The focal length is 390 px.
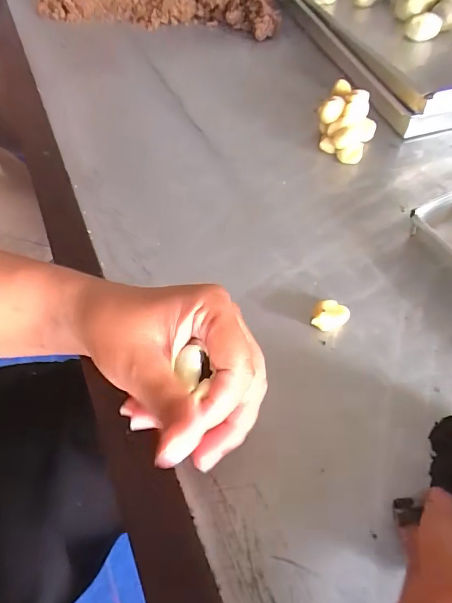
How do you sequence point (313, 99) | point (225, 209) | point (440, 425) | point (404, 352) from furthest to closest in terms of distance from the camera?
point (313, 99), point (225, 209), point (404, 352), point (440, 425)

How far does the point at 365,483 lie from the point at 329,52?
53.0 cm

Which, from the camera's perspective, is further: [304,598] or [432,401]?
[432,401]

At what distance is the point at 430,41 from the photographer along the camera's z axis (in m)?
0.519

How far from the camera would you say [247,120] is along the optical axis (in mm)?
468

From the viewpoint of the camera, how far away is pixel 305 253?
13.71 inches

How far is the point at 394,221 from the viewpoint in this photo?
0.370m

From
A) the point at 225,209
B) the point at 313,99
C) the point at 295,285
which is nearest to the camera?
the point at 295,285

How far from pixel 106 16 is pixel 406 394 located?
698 mm

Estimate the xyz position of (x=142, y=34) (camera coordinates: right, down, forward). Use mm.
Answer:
(-131, -418, 613)

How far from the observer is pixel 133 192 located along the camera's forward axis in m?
0.396

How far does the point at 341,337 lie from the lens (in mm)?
300

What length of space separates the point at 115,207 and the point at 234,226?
0.389 feet

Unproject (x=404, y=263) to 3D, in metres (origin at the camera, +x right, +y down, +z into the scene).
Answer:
(0.156, -0.033, 0.342)

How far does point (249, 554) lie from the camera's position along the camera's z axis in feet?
0.724

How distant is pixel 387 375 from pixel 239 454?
12.1 cm

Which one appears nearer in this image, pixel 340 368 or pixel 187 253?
pixel 340 368

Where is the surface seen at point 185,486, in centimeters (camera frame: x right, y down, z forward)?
(-2.5, 11.2, 23.7)

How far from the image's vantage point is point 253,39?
57.4cm

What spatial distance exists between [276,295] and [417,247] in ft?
0.467

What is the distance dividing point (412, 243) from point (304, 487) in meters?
0.238

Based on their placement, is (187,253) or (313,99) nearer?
(187,253)

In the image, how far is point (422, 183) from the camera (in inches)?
15.81
